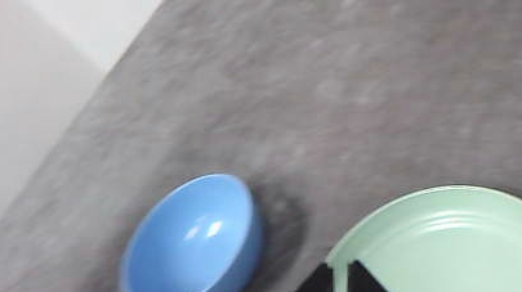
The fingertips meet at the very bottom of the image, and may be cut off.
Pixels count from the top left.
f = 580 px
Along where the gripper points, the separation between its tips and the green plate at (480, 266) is 239 millimetres.
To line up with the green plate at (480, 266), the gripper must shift right.
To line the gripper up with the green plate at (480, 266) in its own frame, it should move 98 millimetres to the right and 154 millimetres down.
